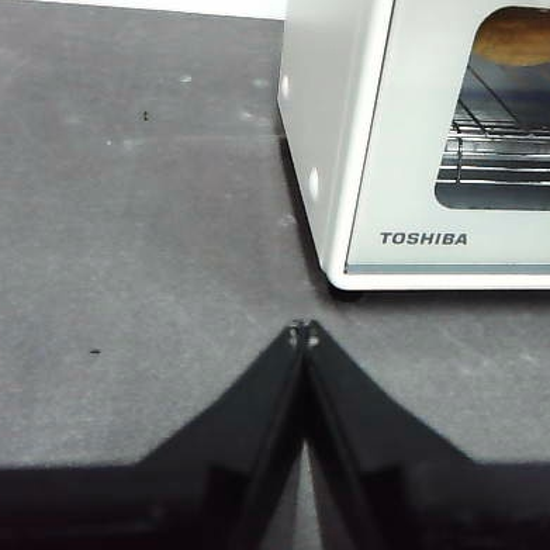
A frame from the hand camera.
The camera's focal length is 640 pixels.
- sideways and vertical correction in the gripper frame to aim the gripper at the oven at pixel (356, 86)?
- 1.9 centimeters right, then 3.1 centimeters up.
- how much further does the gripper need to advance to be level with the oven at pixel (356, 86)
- 13.7 centimeters.
